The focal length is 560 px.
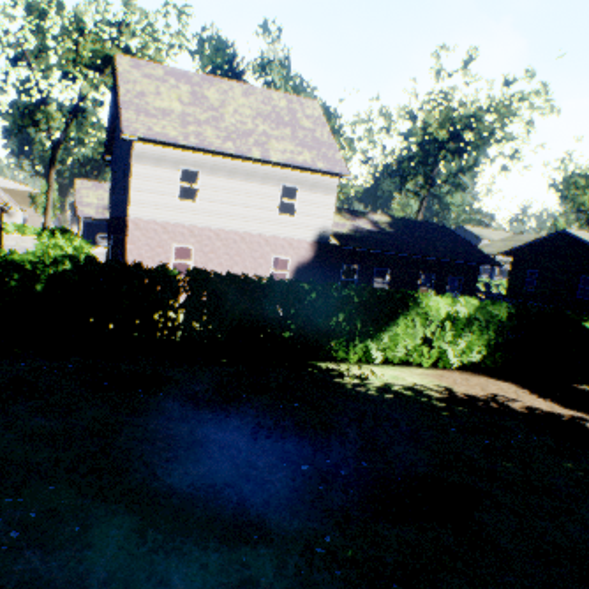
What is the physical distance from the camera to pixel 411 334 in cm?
1688

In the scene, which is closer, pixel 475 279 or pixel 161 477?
pixel 161 477

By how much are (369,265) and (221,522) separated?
25.9 meters

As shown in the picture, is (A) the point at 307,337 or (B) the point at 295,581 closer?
(B) the point at 295,581

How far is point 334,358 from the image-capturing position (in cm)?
1710

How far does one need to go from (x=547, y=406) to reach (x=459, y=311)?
390cm

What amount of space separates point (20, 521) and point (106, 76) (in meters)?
38.1

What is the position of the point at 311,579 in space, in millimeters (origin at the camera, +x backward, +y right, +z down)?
(-5301, 166, 2833)

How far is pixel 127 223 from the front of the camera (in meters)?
26.3

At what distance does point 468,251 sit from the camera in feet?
112

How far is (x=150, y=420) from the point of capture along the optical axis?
30.8 ft

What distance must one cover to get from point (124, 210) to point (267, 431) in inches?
818

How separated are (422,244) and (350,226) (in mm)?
4278

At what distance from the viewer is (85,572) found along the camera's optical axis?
4932mm

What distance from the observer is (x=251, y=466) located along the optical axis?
7.96 m

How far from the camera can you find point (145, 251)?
26.5 meters

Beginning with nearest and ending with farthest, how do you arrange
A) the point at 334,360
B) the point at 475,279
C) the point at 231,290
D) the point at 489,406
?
the point at 489,406, the point at 231,290, the point at 334,360, the point at 475,279

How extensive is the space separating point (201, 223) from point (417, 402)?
1714 centimetres

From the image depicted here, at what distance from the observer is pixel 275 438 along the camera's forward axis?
9314mm

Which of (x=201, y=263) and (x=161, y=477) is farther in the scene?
(x=201, y=263)

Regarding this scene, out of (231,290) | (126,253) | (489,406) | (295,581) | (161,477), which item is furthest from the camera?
(126,253)

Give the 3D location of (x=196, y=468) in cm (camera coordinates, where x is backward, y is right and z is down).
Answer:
(-765, -138, 245)

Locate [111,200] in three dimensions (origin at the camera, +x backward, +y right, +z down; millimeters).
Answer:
(-33786, -10738, -5386)
